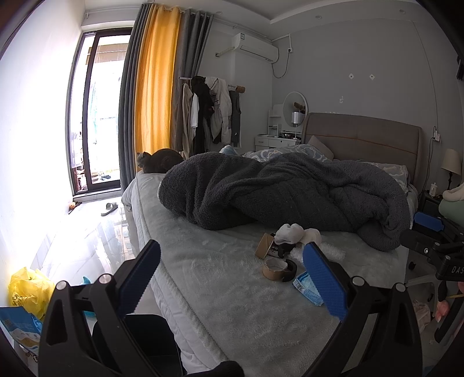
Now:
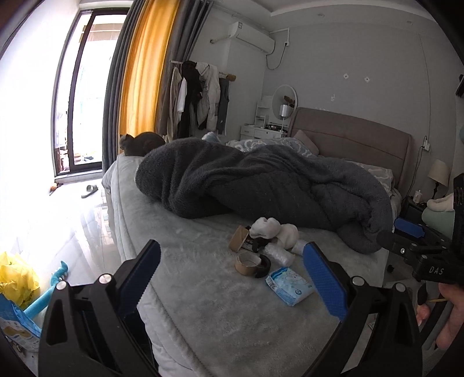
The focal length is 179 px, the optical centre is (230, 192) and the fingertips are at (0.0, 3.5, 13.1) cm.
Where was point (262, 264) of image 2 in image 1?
[288, 268]
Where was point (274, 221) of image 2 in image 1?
[297, 227]
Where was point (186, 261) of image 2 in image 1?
[215, 270]
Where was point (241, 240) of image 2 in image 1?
[267, 247]
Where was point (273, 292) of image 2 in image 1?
[301, 294]
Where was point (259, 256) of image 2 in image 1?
[286, 260]
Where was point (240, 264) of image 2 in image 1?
[267, 269]
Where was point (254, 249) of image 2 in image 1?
[279, 255]
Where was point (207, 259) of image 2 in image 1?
[235, 267]
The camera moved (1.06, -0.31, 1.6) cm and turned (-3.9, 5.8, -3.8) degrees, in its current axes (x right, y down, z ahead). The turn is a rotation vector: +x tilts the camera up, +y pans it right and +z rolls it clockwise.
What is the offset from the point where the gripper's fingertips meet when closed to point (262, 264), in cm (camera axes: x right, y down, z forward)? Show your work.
In image 1: (288, 268)
Lens distortion: too large to triangulate
Depth by eye ≈ 31.0 cm
Right of the camera ≈ 6.0 cm
Down from the camera ≈ 13.5 cm
Offset = (right, down, depth) - fingertips = (6.0, 13.5, 31.0) - (0.0, 3.5, 13.1) = (6.0, 10.0, 17.9) cm
Between the fingers? no
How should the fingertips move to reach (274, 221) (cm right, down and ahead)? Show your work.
In image 1: (297, 227)
Lens distortion: small
Corrected for the turn = (297, 227) rotated by (3.9, -5.8, 3.8) degrees = (274, 217)
Shift in y = 217 - 221 = -4 px, too small to triangulate
Depth by eye ≈ 36.4 cm
Right of the camera ≈ 9.3 cm
Down from the camera ≈ 6.2 cm
Offset = (right, down, depth) - fingertips = (9.3, 6.2, 36.4) - (0.0, 3.5, 13.1) = (9.3, 2.7, 23.3) cm
Between the fingers? no
